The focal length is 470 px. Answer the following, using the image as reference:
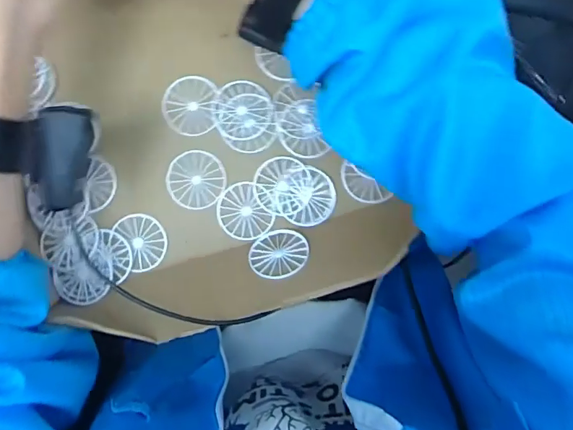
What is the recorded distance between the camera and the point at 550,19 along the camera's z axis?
36.6cm

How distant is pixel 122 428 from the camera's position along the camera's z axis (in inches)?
13.40

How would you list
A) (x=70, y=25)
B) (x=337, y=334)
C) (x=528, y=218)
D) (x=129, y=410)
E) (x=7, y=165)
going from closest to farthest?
(x=528, y=218)
(x=7, y=165)
(x=129, y=410)
(x=70, y=25)
(x=337, y=334)

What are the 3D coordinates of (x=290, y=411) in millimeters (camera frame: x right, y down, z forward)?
(2, 135, 321)

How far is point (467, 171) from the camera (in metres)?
0.272

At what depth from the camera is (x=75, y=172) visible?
1.033 ft

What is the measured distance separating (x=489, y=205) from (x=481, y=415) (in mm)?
118

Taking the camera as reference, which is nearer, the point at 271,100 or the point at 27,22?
the point at 27,22

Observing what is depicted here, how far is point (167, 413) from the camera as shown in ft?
1.204

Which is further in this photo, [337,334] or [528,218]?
[337,334]

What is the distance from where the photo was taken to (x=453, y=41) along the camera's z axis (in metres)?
0.270

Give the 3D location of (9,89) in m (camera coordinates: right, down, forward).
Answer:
(-0.179, -0.081, 0.293)

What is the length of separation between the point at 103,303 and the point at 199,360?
10.6cm

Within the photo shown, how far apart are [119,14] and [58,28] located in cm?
5.4

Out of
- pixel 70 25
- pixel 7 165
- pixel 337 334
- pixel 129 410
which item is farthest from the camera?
pixel 337 334

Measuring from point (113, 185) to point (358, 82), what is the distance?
0.238 metres

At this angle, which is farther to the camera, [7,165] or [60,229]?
[60,229]

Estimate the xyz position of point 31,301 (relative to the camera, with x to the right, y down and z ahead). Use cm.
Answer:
(-17.2, 5.8, 30.6)

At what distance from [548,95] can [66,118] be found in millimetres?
352

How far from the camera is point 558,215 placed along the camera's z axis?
0.264 m

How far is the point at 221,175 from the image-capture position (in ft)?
1.336

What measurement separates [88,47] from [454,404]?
0.407 metres

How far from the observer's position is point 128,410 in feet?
1.163
